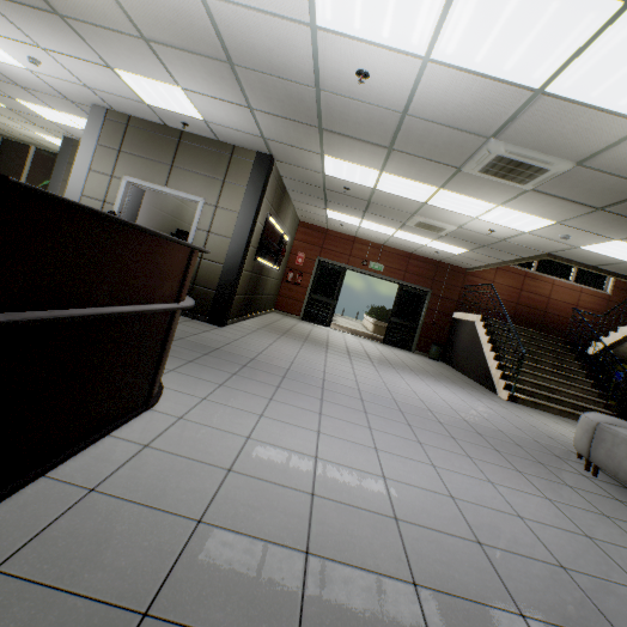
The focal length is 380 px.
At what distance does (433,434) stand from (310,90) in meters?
4.04

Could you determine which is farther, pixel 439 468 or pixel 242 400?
pixel 242 400

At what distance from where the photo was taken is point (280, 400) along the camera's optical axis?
3.86m

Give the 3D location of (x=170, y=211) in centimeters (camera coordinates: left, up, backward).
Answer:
(398, 291, -1077)

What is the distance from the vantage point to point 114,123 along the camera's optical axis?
277 inches

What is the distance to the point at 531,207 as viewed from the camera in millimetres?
5649

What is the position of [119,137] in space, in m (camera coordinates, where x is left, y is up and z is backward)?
(3.57, 3.28, -7.06)

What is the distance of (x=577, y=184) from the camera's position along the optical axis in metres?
4.48

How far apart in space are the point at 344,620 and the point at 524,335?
34.5ft

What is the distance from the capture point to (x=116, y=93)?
20.2 feet

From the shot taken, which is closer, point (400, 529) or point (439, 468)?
point (400, 529)

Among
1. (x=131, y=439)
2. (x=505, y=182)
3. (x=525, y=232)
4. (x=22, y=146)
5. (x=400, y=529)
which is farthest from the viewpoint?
(x=22, y=146)

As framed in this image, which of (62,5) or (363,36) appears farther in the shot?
(62,5)

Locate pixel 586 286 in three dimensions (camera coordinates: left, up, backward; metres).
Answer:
(-9.59, 0.97, -12.89)

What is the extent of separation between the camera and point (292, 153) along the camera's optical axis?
6.48 meters

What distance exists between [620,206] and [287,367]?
4.88m

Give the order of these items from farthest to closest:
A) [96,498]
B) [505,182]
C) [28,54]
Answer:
[28,54]
[505,182]
[96,498]

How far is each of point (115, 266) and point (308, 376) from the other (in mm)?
3615

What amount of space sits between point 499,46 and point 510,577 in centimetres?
346

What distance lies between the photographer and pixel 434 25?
269cm

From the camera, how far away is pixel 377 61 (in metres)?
3.31

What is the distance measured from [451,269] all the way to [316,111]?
9611mm

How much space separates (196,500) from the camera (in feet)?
6.39
